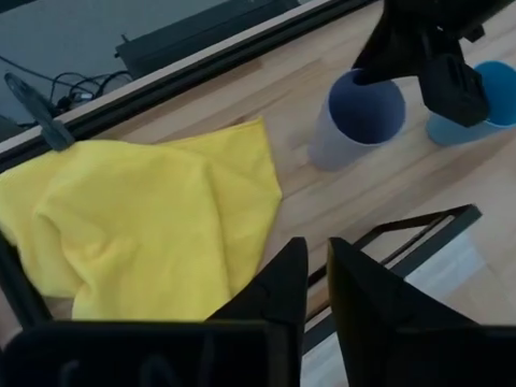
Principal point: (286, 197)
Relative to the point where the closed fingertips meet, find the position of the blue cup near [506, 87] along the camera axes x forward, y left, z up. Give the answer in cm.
(28.8, -24.4, 14.5)
